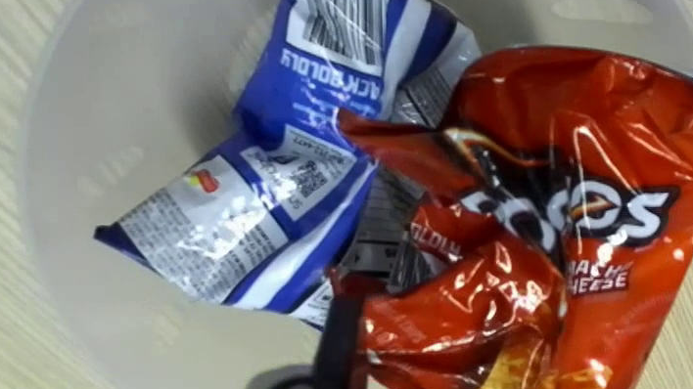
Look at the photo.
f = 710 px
viewer distance to the translucent white bowl @ <104, 150> = 25.6 centimetres
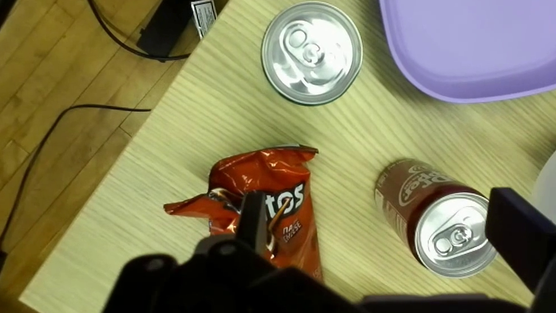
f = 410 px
viewer distance to the red crumpled chip bag @ <295, 238> = 30.7 centimetres
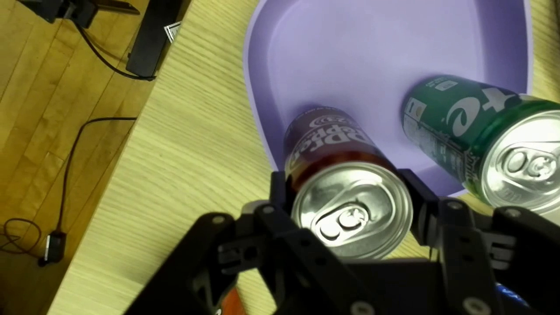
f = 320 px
viewer distance to the shallow lavender plastic tray @ <358, 48> = 22.9 centimetres
